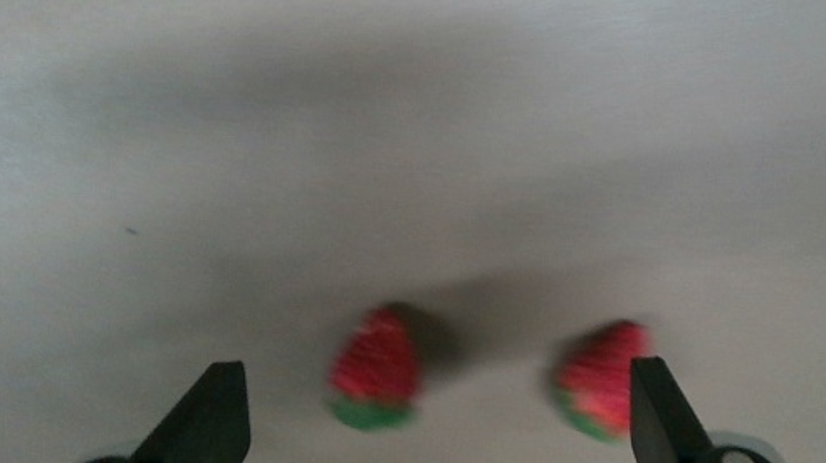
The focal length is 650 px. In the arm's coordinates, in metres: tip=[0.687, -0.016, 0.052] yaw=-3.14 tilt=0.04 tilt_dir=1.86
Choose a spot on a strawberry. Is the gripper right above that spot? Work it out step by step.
Strawberry: at (375, 379)
Where the gripper would land: (447, 280)
Offset right in the picture ≈ -0.024 m
Offset up in the picture ≈ -0.026 m
Picture right, in the arm's axes = (cos(yaw), sin(yaw)) = (cos(-3.14), sin(-3.14)) = (-1.000, -0.002)
Picture up, in the arm's axes = (-sin(yaw), cos(yaw)) = (0.002, -1.000)
Move = offset right * picture right + offset up * picture up = -0.024 * (-1.000, -0.002) + (-0.026) * (0.002, -1.000) = (0.024, 0.026) m
Target = tip + move = (0.687, -0.016) + (0.024, 0.026) = (0.711, 0.010) m
Length of the move = sqrt(0.024^2 + 0.026^2) = 0.035 m
Lined up (within 0.02 m)? 0.035 >= 0.02, so no
